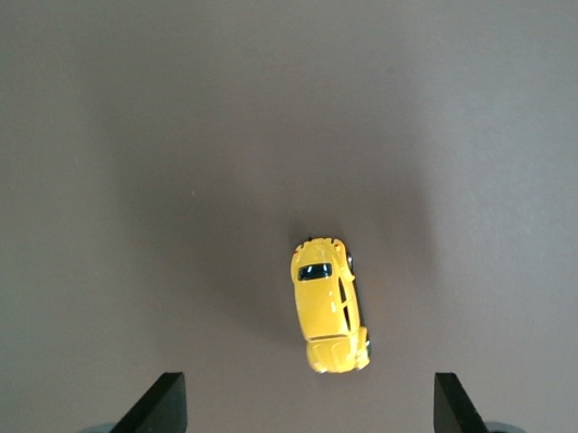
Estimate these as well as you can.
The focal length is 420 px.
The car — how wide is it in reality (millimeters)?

47mm

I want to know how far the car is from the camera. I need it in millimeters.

299mm

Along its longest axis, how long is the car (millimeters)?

105mm

